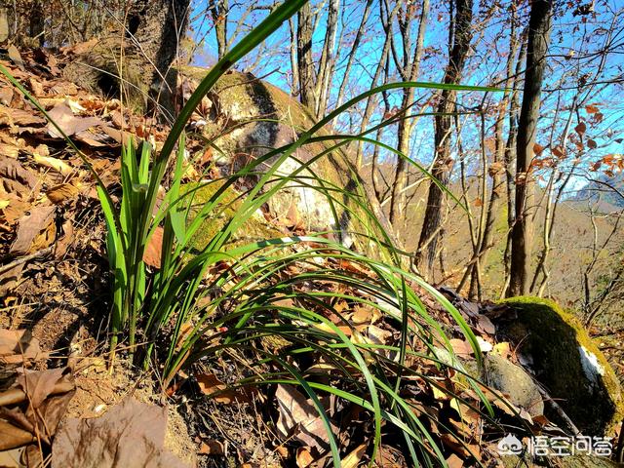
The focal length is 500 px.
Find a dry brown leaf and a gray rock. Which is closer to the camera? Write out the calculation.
Dry brown leaf: at (299, 418), depth: about 84.8 cm
Gray rock: at (513, 383), depth: about 120.2 cm
Depths: 84.8 < 120.2
Closer: dry brown leaf
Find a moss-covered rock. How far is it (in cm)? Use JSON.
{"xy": [280, 126], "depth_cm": 157.8}
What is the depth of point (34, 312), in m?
0.817
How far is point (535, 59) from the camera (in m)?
2.266
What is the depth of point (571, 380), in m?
1.470
